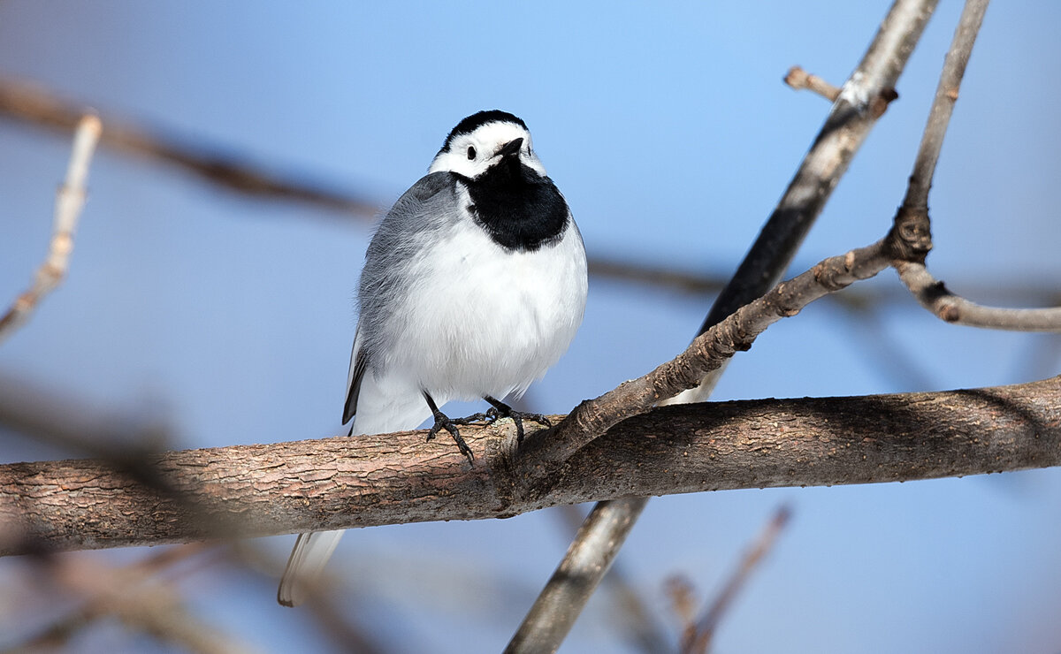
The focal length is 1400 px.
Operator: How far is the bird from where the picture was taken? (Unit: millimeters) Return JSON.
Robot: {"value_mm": 376}
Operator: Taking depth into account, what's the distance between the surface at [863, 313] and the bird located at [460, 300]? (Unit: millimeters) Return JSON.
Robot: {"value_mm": 135}
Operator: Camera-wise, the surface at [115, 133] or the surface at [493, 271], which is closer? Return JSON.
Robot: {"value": "surface at [115, 133]"}
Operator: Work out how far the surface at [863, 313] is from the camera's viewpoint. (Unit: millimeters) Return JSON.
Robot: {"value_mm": 435}
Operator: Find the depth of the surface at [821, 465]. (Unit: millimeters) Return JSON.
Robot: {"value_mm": 342}
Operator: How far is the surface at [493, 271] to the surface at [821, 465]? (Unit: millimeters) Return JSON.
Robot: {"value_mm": 101}
